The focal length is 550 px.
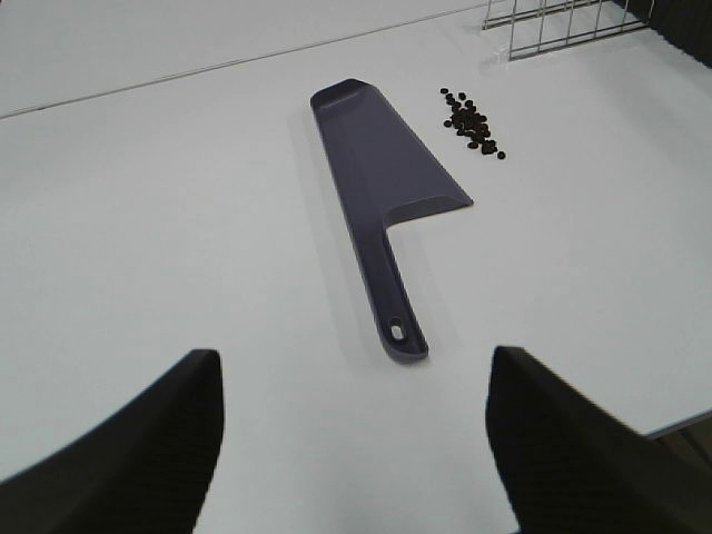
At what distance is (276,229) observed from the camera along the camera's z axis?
503mm

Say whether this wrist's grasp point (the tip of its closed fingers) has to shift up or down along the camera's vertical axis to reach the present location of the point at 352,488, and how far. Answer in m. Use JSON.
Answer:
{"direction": "down", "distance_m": 0.123}

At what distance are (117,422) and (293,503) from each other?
0.292m

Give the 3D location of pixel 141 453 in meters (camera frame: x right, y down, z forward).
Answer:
(-0.030, 0.030, 0.078)

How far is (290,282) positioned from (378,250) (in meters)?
0.080

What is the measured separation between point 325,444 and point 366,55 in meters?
0.487

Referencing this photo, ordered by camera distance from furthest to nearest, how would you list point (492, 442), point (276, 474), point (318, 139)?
1. point (318, 139)
2. point (276, 474)
3. point (492, 442)

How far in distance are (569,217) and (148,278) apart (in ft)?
1.213

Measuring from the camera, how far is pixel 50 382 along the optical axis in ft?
1.367

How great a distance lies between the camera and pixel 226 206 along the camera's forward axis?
1.730ft

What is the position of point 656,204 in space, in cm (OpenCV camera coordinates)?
(26.6, -3.4, 48.6)

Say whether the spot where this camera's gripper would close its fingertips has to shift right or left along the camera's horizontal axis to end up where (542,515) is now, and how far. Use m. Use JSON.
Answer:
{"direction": "right", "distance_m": 0.032}

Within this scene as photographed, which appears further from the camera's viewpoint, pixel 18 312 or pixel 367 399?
pixel 18 312

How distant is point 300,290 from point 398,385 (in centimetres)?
11.6

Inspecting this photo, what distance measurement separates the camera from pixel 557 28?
690 mm

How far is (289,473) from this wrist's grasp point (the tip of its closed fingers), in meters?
0.268

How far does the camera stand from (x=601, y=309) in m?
0.420

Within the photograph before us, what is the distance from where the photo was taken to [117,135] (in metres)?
0.617

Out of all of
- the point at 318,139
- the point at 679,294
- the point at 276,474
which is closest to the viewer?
the point at 276,474

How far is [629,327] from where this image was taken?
1.340ft

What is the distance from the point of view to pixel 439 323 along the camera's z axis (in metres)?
0.424

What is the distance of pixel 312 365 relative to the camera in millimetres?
408

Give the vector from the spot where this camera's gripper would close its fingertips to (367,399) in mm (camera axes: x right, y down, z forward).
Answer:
(10, 79, 266)

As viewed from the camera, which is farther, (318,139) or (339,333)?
(318,139)

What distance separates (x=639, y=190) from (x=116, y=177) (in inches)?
19.94

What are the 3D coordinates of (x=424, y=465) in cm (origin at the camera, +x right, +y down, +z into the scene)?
(4.5, 14.3, 35.4)

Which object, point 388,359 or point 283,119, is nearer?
point 388,359
